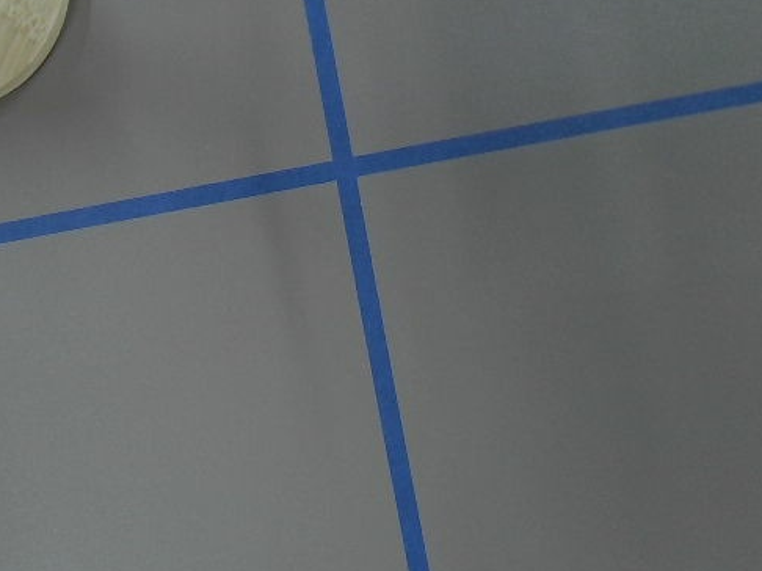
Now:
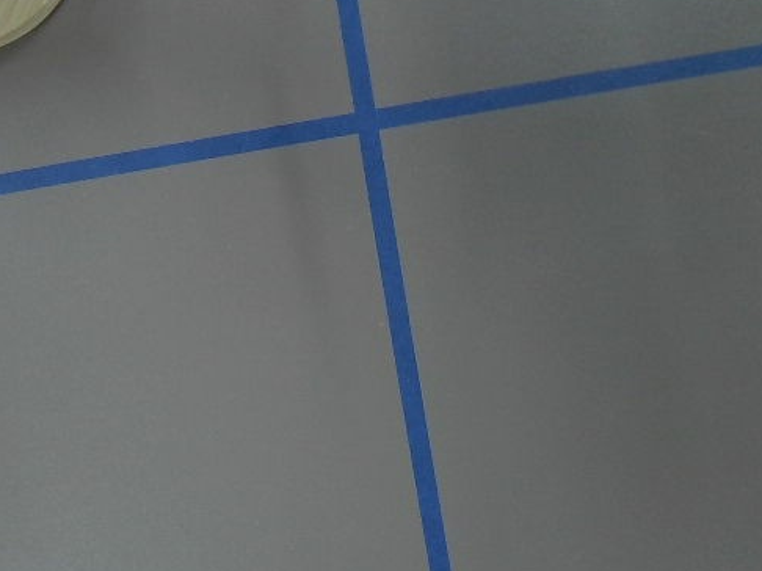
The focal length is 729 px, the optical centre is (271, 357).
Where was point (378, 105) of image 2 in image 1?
[355, 153]
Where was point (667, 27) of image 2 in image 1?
[633, 73]
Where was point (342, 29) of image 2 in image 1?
[319, 80]
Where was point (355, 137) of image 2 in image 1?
[333, 183]
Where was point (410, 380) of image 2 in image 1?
[392, 418]
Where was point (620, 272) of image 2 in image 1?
[593, 310]
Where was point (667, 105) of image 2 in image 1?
[635, 148]
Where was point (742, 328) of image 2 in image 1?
[714, 362]
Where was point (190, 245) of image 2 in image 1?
[176, 291]
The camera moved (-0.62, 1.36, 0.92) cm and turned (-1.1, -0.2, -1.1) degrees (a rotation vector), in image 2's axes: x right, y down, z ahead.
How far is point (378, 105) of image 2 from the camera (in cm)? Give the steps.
In image 1: (355, 153)
Lens distortion: small
Corrected for the turn = (355, 153) rotated by (1.1, 0.2, 1.1) degrees = (362, 139)
Disparity in y = 139 - 105 = 34 px
Pixels from centre = 139 - 357 = -218 px
Depth = (focal length * move down - pixels from centre * move ahead) / disparity = (729 * 1.36 - (-218) * 0.92) / 34 = (991.44 - (-200.56)) / 34 = 1192 / 34 = 35.1 cm
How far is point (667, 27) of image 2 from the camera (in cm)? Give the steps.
In image 1: (633, 73)
Lens distortion: small
Corrected for the turn = (633, 73) rotated by (1.1, 0.2, 1.1) degrees = (645, 63)
Disparity in y = 63 - 27 = 36 px
Pixels from centre = 63 - 357 = -294 px
Depth = (focal length * move down - pixels from centre * move ahead) / disparity = (729 * 1.36 - (-294) * 0.92) / 36 = (991.44 - (-270.48)) / 36 = 1261.92 / 36 = 35.1 cm
